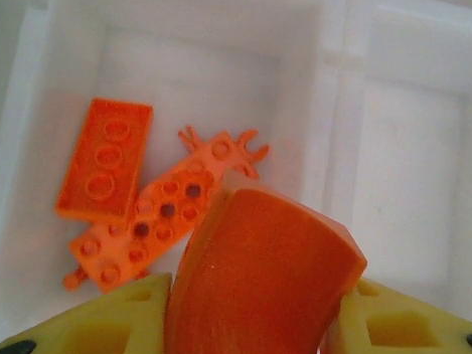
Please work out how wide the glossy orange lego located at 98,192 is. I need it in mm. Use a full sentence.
For the glossy orange lego located at 98,192, the width is 31 mm.

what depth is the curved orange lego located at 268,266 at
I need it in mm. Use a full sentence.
The distance from the camera to the curved orange lego located at 268,266 is 74 mm.

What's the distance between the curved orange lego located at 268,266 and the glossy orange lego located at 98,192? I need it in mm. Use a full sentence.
The straight-line distance between the curved orange lego located at 268,266 and the glossy orange lego located at 98,192 is 129 mm.

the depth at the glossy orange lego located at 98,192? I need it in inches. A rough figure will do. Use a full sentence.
The glossy orange lego located at 98,192 is at a depth of 7 in.

